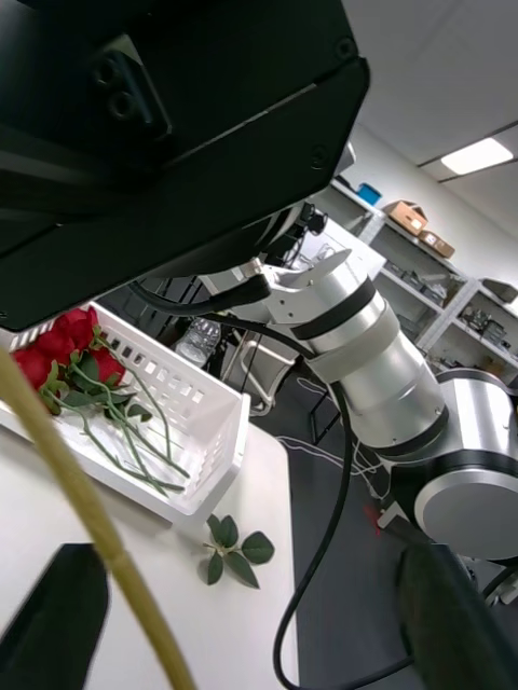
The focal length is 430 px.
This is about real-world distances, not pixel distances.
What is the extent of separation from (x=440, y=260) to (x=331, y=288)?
213.10 inches

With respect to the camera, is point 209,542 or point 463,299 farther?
point 463,299

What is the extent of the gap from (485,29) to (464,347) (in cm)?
360.4

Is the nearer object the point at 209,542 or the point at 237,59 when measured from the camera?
the point at 237,59

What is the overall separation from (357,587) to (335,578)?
13.6cm

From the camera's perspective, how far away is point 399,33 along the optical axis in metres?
3.111

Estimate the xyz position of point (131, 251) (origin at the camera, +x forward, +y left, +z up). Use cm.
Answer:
(10.6, 3.1, 2.4)

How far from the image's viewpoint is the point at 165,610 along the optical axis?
1.490ft

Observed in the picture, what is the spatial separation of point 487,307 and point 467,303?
0.735 ft

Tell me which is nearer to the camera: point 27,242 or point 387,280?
point 27,242

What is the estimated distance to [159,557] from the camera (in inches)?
20.06

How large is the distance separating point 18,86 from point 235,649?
0.542 metres

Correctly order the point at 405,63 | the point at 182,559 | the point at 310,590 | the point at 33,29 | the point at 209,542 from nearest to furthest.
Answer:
the point at 33,29 → the point at 182,559 → the point at 209,542 → the point at 310,590 → the point at 405,63

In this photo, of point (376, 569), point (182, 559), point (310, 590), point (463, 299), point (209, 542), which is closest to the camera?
point (182, 559)

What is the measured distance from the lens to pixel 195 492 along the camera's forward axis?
0.597 meters

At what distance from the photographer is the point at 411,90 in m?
3.750

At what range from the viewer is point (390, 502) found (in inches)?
111.23

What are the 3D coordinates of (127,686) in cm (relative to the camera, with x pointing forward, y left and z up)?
(37.2, 11.4, -30.4)

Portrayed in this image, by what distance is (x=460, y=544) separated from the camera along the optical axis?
1.084 feet

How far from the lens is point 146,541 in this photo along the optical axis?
0.519 m

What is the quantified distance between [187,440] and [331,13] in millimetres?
710

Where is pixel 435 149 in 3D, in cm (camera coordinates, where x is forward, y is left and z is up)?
(462.9, -197.2, 216.8)

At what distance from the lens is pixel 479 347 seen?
5.308 meters
